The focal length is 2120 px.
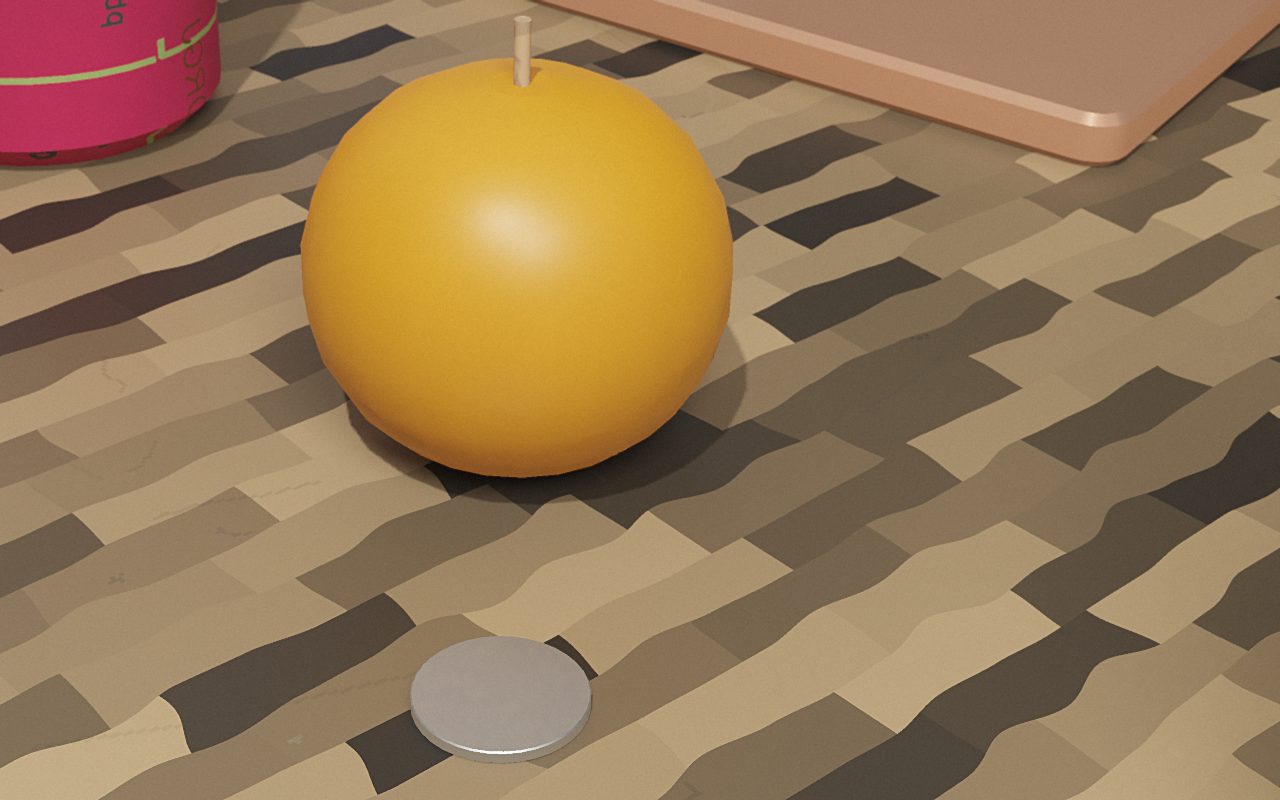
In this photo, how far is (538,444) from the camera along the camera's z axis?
313 millimetres

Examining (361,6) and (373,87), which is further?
(361,6)

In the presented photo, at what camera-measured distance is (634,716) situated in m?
0.290

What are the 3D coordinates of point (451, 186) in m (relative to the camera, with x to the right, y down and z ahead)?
(-0.027, -0.030, 0.302)

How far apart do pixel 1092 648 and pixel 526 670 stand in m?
0.082

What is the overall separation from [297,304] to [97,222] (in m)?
0.051

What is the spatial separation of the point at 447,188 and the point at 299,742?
80 mm

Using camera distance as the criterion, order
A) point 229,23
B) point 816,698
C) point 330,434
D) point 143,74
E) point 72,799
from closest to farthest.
point 72,799
point 816,698
point 330,434
point 143,74
point 229,23

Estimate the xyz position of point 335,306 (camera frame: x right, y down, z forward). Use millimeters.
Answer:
(-45, -14, 312)

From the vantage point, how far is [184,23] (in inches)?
16.68

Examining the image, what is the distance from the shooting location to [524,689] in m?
0.291

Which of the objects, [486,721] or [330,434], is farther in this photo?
[330,434]

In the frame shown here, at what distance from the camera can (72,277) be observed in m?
0.386

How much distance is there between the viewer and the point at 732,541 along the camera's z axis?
326 millimetres

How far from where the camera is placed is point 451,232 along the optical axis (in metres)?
0.300

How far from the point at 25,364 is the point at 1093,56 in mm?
240

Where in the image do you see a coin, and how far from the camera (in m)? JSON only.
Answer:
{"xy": [500, 699], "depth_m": 0.289}

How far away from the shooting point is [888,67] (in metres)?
0.460
